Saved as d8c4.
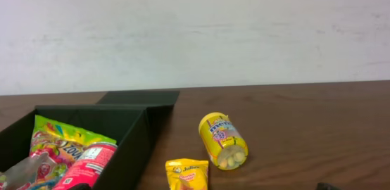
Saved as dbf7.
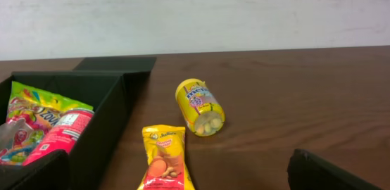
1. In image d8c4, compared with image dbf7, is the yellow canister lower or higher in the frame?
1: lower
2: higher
1
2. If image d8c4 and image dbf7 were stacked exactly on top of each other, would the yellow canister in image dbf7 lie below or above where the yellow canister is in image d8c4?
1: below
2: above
2
